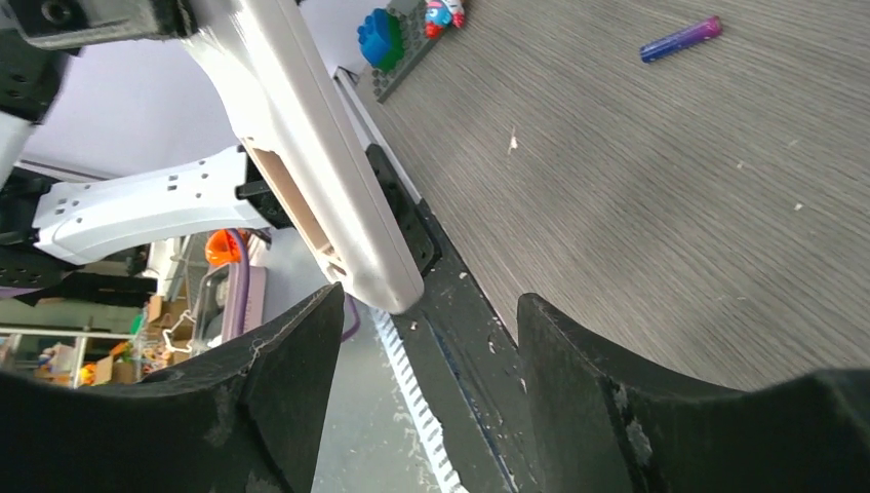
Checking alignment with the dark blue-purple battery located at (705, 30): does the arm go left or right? Right
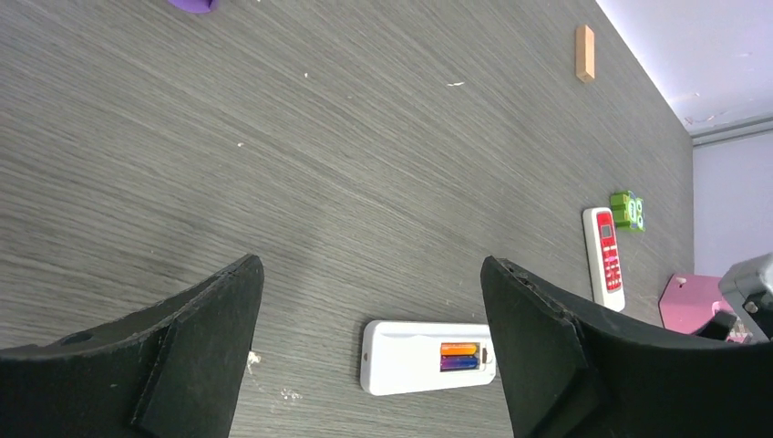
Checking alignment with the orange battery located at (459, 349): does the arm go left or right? Right
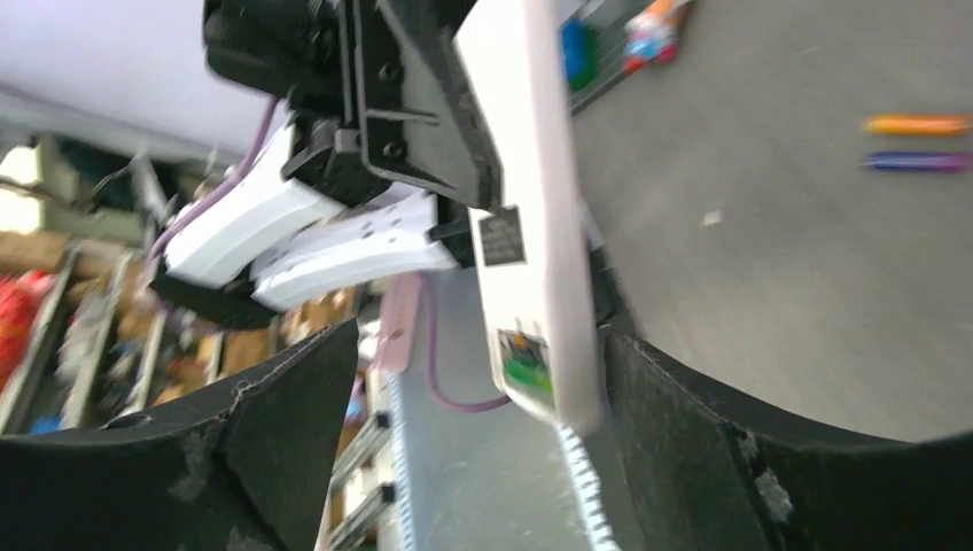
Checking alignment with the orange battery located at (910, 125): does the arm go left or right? Right
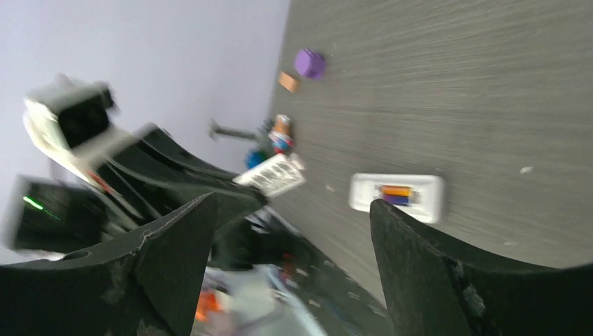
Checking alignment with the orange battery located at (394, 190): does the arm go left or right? Right
